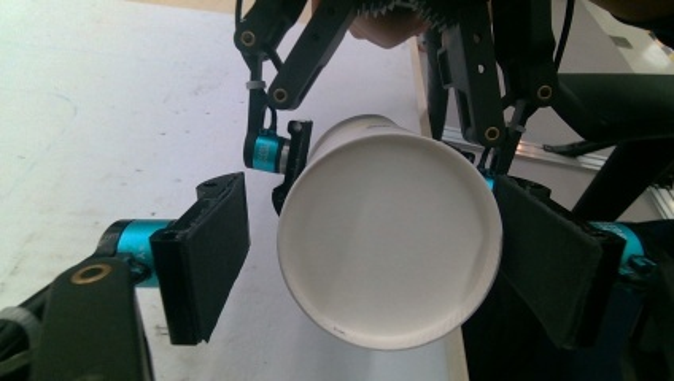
Guess how far the spot at pixel (83,143) is from the lens. Answer in centimeters.
27.4
How far does the spot at pixel (498,242) lie from the point of view of this shot (centimeters)?
7.7
For this image, determine the depth of the spot at pixel (361,110). Answer in centimeters.
33.8
